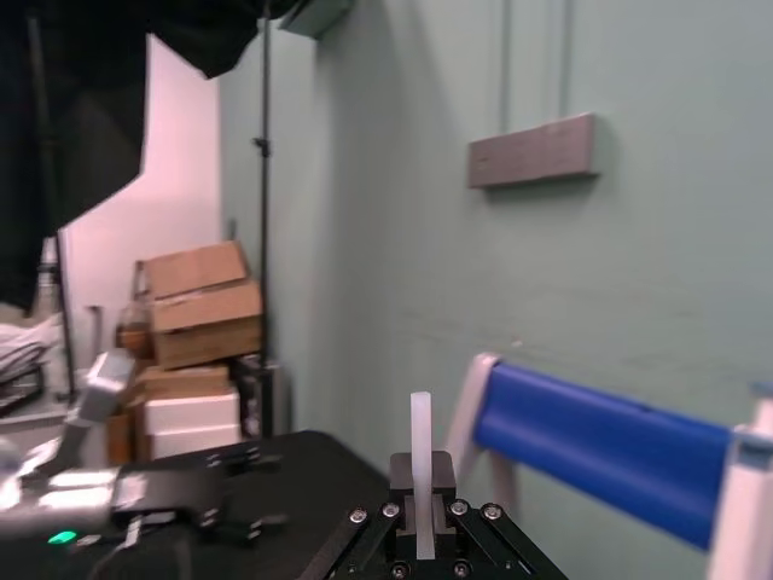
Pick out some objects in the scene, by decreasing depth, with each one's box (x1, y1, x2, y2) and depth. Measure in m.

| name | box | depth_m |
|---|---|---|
| cardboard box | [144, 242, 262, 370] | 1.766 |
| cardboard box | [139, 365, 232, 400] | 1.678 |
| white box | [145, 393, 239, 435] | 1.658 |
| white box | [150, 424, 240, 459] | 1.628 |
| black light stand | [254, 0, 274, 439] | 1.134 |
| black light stand | [28, 10, 76, 405] | 1.055 |
| blue folding chair | [447, 354, 736, 550] | 0.285 |

